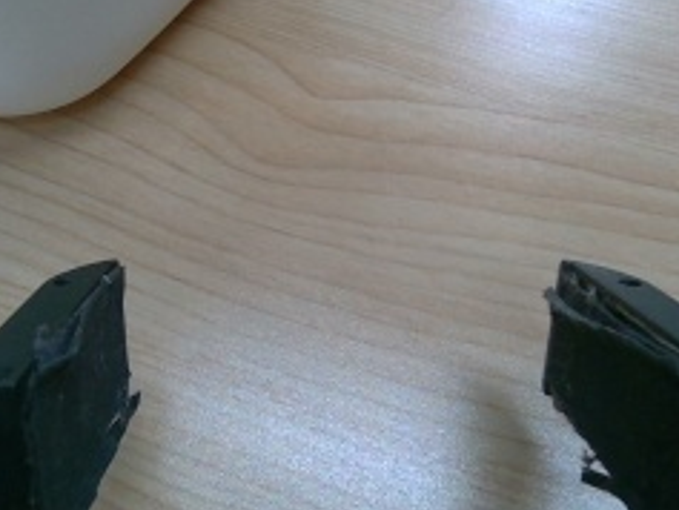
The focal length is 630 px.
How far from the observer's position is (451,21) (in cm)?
17.7

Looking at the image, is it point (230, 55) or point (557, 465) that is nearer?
point (557, 465)

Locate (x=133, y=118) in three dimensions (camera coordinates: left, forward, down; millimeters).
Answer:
(51, 149, -33)

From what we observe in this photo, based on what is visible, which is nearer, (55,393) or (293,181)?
(55,393)

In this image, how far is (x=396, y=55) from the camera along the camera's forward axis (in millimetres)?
168

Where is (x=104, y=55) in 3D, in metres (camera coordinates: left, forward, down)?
(0.054, 0.139, -0.046)

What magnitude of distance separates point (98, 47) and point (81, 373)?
0.09 m

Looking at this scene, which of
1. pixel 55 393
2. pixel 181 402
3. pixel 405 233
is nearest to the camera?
pixel 55 393

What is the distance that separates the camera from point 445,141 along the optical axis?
15.4 centimetres

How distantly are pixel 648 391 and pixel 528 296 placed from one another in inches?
2.18

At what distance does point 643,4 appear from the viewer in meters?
0.19

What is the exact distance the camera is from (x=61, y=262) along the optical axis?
0.416ft

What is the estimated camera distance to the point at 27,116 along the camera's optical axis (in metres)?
0.15

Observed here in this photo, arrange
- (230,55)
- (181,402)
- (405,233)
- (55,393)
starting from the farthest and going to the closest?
1. (230,55)
2. (405,233)
3. (181,402)
4. (55,393)

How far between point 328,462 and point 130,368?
0.136ft

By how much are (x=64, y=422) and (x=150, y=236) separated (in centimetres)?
7.0

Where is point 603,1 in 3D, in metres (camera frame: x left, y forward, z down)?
(-0.075, 0.187, -0.073)

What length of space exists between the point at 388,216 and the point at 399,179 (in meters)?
0.01

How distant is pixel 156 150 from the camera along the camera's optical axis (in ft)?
0.47

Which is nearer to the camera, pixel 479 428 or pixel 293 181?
pixel 479 428

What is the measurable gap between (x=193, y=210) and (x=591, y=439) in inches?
3.52

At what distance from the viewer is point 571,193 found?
0.491 ft

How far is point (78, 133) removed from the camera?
0.475 feet
